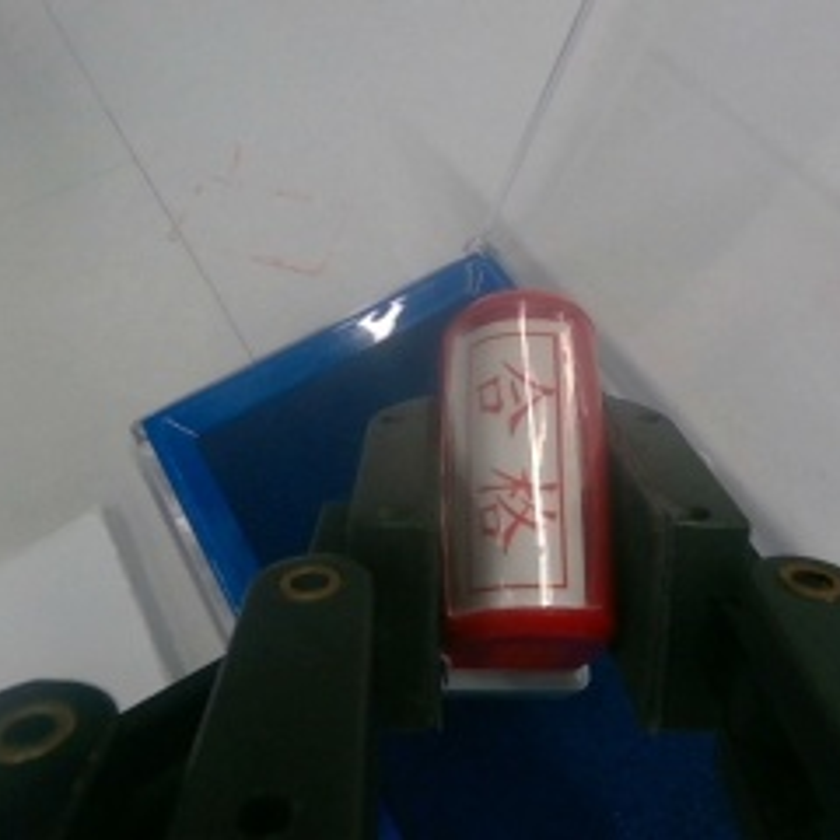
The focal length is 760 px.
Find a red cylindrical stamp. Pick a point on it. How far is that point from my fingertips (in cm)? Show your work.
Where the fingertips would meet: at (506, 463), depth ~ 11.2 cm
Red cylindrical stamp: at (526, 586), depth ~ 8.2 cm
Ahead = object depth - fingertip depth = 8.2 - 11.2 = -3.0 cm
Right of the fingertips ~ 0.0 cm
Down from the fingertips ~ 1.2 cm
Distance = sqrt(ahead**2 + right**2 + down**2) = sqrt((-3.0)**2 + 0.0**2 + 1.2**2) = 3.2 cm
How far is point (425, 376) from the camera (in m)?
0.158
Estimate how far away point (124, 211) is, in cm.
20.1
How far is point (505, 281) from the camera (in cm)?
16.5
